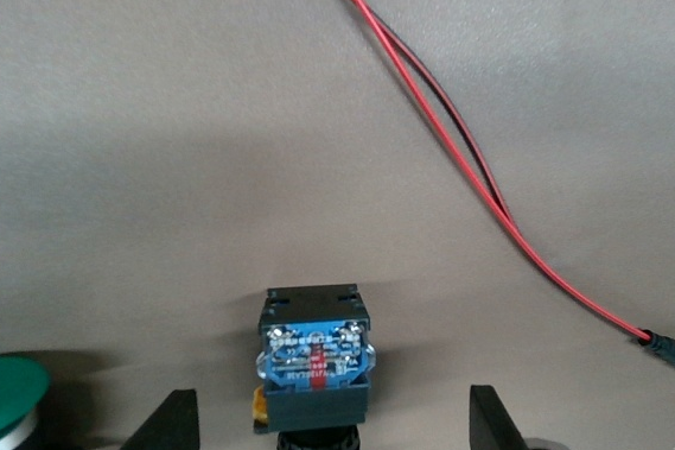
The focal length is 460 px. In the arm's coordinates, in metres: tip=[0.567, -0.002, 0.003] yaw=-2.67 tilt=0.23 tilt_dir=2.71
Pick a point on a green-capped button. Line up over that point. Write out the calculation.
Green-capped button: pixel (316, 367)
Going straight down, the gripper lands at: (336, 397)
Error right in the image ≈ -0.007 m
Error up in the image ≈ 0.022 m
Image right, in the arm's axes = (cos(yaw), sin(yaw)) = (cos(-2.67), sin(-2.67)) = (-0.891, -0.454)
Image up, in the arm's axes = (-sin(yaw), cos(yaw)) = (0.454, -0.891)
Move = error right × image right + error up × image up = -0.007 × (-0.891, -0.454) + 0.022 × (0.454, -0.891) = (0.016, -0.016) m
Goal = tip + move = (0.567, -0.002) + (0.016, -0.016) = (0.583, -0.018) m
Length of the move = √(0.016² + (-0.016)²) = 0.023 m
Lined up before moving (within 0.02 m)? 0.023 ≥ 0.02, so no
